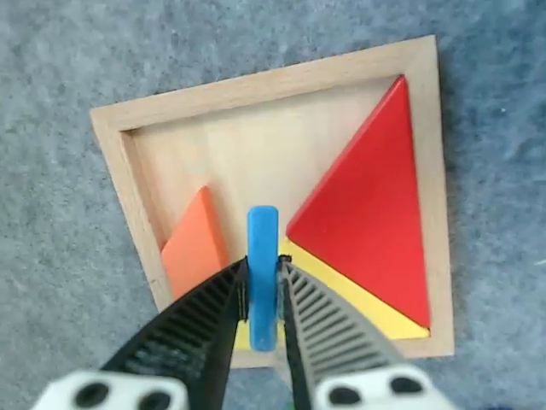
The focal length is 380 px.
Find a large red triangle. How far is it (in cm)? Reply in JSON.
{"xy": [371, 204], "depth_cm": 13.6}
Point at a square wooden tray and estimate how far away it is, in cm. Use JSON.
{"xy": [273, 84], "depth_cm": 13.0}
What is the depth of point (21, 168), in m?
0.17
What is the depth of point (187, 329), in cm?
9.1
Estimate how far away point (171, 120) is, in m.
0.14
